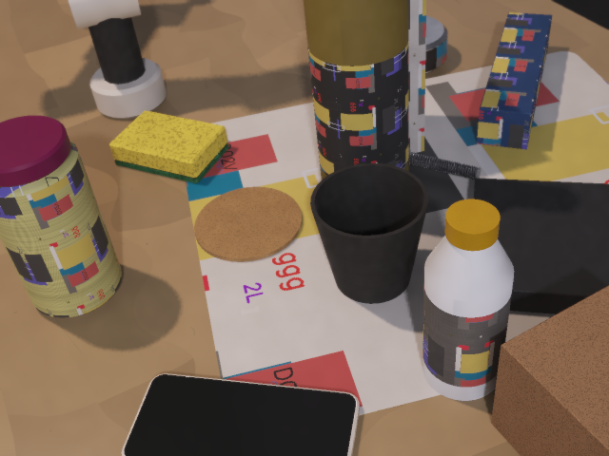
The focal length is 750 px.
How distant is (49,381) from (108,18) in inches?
14.60

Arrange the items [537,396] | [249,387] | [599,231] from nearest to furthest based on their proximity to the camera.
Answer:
[537,396] → [249,387] → [599,231]

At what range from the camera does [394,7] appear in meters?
0.518

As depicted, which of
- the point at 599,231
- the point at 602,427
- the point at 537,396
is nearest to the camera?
the point at 602,427

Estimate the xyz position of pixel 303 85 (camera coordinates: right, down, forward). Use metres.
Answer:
(-0.002, -0.156, 0.813)

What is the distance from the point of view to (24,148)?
50.4 cm

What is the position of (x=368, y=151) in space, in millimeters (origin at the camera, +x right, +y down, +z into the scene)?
(50, -60, 587)

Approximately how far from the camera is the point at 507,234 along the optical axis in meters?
0.576

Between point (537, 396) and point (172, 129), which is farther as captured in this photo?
point (172, 129)

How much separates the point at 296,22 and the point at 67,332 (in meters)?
0.515

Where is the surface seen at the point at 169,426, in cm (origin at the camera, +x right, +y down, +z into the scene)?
(-8.9, 13.1, 49.2)

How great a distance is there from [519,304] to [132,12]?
0.464 metres

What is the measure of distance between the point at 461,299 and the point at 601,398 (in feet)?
0.296

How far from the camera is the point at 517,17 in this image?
0.797m

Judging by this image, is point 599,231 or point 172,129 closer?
point 599,231

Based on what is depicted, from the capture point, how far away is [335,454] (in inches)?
18.29

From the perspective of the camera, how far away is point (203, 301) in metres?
0.585

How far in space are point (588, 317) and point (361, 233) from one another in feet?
0.678

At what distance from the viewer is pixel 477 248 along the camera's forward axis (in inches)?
16.44

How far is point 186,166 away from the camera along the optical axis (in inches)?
27.05

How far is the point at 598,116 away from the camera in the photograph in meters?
0.718

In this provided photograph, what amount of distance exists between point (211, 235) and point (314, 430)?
0.714 feet

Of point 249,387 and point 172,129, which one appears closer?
point 249,387
